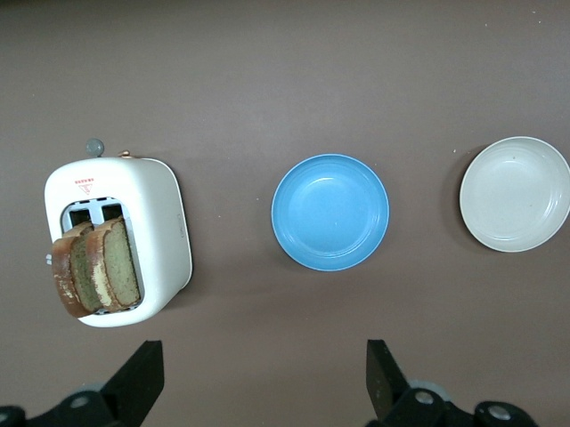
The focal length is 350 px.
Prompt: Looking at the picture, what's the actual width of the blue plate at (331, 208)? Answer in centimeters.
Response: 19.8 centimeters.

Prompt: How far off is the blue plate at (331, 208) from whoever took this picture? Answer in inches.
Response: 23.5 inches.

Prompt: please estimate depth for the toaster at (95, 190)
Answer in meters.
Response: 0.432 meters.

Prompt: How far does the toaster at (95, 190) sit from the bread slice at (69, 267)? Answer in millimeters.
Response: 102 millimeters.

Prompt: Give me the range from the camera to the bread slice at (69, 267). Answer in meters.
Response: 0.384 meters.

